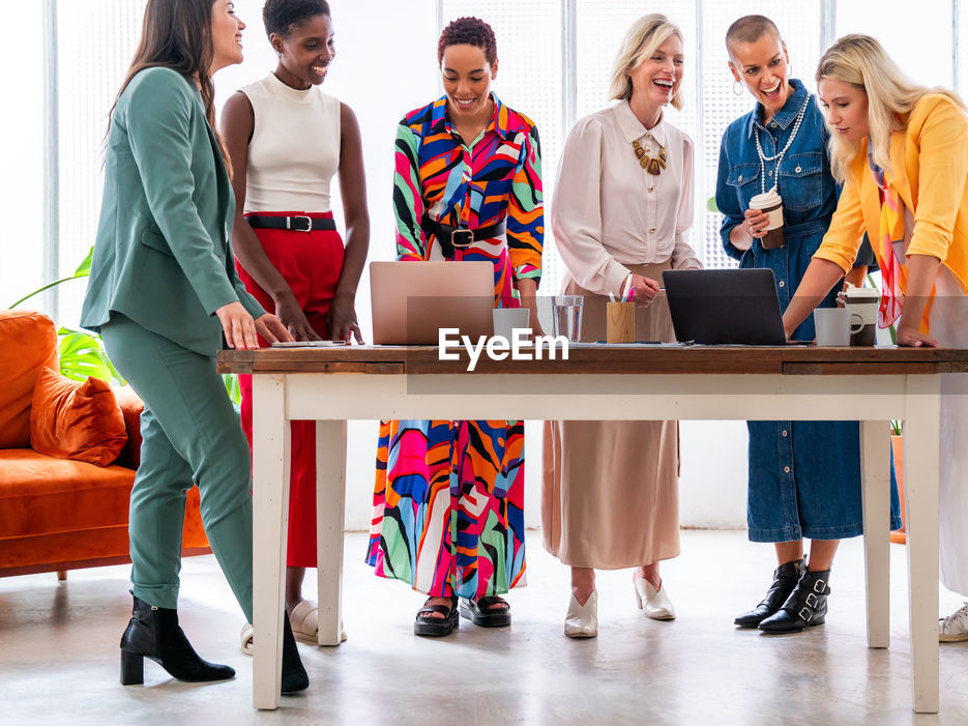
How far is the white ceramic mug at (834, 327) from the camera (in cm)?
227.7
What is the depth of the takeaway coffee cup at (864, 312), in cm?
230.9
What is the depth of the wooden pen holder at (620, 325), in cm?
246.9
